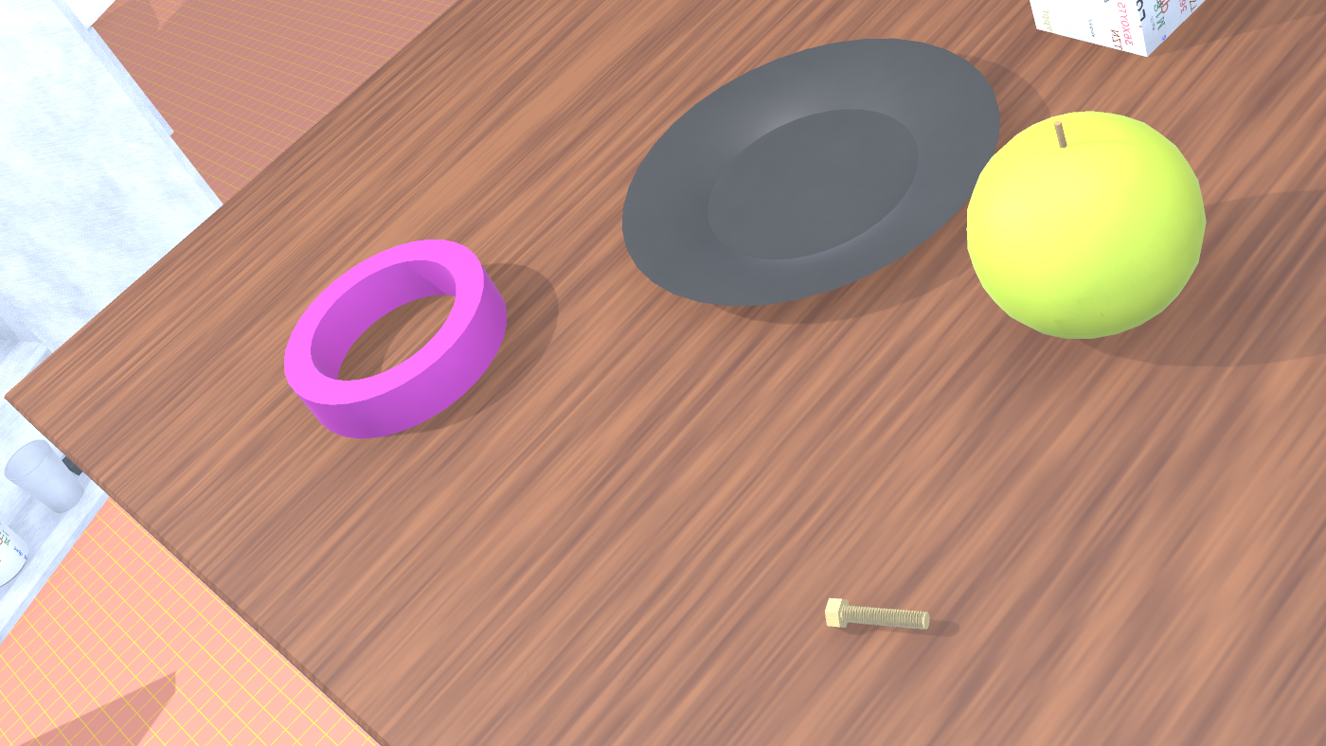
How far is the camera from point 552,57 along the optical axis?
32.46 inches

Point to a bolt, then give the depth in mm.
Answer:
(872,615), 481 mm

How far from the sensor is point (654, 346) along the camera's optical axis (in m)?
0.624

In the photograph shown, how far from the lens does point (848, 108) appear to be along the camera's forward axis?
679 millimetres

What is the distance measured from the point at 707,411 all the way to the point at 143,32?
3.152 metres

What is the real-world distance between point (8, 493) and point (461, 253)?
179.6 centimetres

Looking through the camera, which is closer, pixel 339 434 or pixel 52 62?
pixel 339 434

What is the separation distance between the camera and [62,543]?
2.135m

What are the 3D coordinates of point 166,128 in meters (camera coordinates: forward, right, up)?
(1.759, -0.601, 0.296)

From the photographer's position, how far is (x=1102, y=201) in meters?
0.481

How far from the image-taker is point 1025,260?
49.4 cm

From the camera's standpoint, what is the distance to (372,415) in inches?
25.31

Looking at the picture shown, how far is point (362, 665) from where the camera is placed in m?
0.564

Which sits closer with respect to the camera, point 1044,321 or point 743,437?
point 1044,321

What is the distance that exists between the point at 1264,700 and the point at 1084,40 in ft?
1.103

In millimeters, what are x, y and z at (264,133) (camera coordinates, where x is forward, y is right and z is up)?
(2799, -767, 461)

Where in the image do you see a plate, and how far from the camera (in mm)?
[810, 171], 658 mm

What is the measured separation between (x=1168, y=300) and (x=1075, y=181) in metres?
0.056

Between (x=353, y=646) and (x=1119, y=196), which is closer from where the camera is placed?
(x=1119, y=196)
